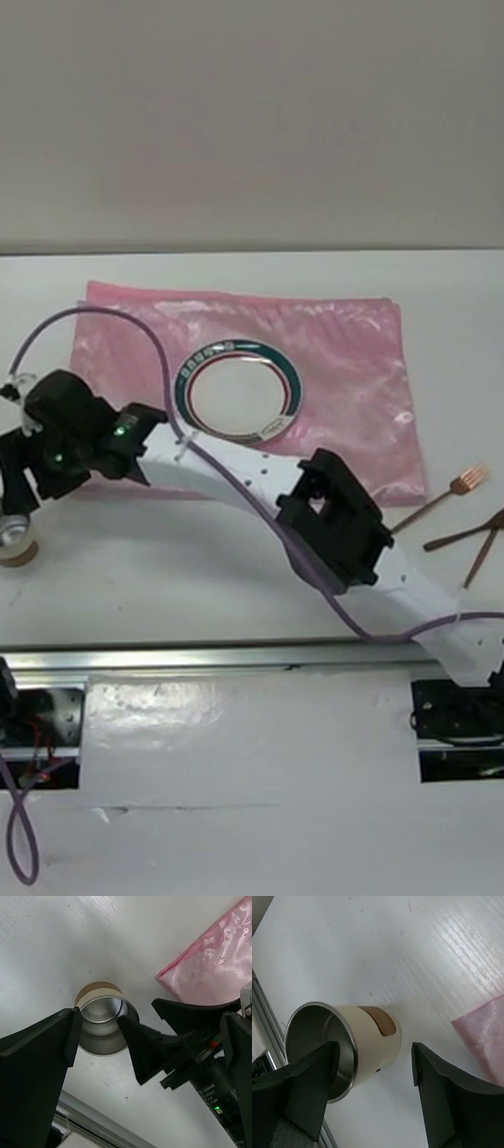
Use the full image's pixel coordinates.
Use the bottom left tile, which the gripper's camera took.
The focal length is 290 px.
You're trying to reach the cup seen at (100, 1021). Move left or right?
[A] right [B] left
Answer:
[B]
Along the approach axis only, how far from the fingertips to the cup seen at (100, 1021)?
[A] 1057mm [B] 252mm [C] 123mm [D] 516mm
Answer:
[C]
